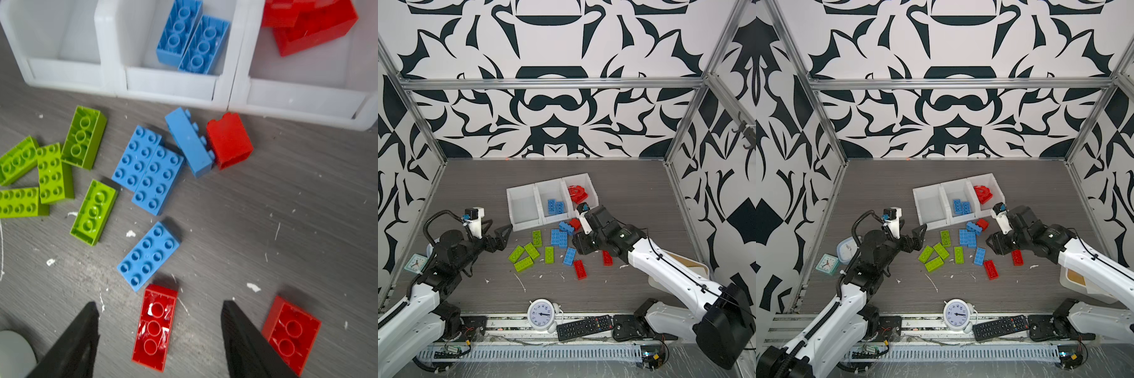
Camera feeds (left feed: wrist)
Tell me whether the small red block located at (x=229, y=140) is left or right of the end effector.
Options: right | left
right
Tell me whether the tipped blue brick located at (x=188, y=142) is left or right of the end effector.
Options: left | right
right
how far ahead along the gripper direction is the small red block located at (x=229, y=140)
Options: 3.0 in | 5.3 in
5.3 in
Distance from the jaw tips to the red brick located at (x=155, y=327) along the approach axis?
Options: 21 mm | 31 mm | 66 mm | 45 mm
66 mm
